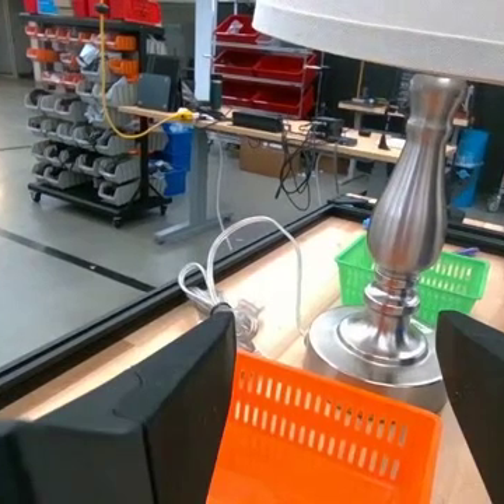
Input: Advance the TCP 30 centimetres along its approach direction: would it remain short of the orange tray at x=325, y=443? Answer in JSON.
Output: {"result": false}
